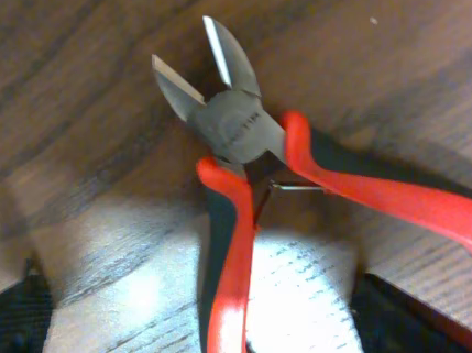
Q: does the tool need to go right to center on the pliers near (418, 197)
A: Yes.
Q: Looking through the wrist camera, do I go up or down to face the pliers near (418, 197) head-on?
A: Up.
